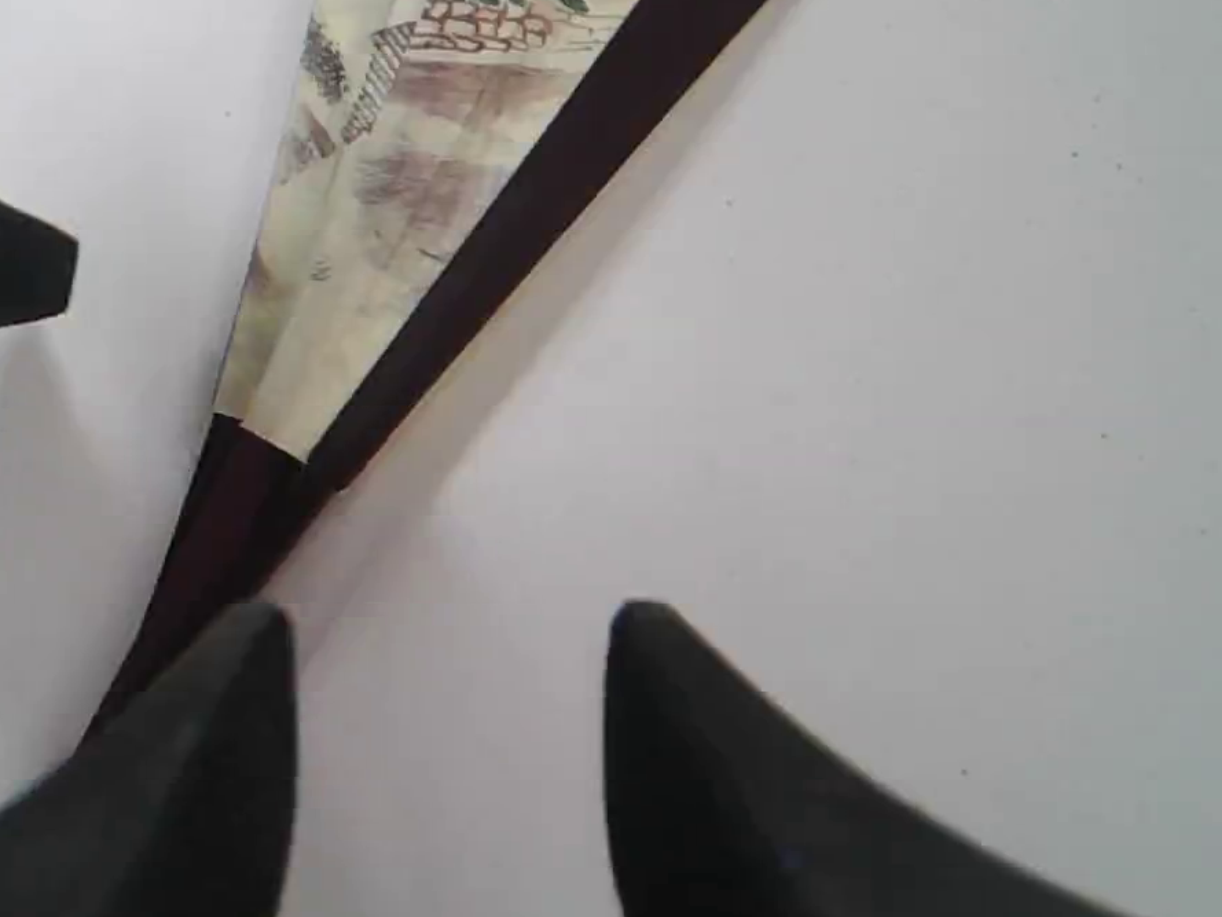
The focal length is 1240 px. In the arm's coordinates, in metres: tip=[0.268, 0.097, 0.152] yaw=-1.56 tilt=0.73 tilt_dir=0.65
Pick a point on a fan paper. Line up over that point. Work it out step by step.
Fan paper: at (389, 200)
Going straight down, the gripper lands at: (802, 691)
Gap right in the image: about -0.096 m
Gap up in the image: about 0.122 m
Image right, in the arm's axes = (cos(yaw), sin(yaw)) = (cos(-1.56), sin(-1.56)) = (0.011, -1.000)
Image up, in the arm's axes = (-sin(yaw), cos(yaw)) = (1.000, 0.011)
Move = gap right * image right + gap up * image up = -0.096 * (0.011, -1.000) + 0.122 * (1.000, 0.011) = (0.121, 0.097) m
New position = tip + move = (0.268, 0.097) + (0.121, 0.097) = (0.389, 0.194) m
Distance to move = sqrt(0.121^2 + 0.097^2) = 0.155 m
Lined up before the move (within 0.02 m)? 0.155 >= 0.02, so no
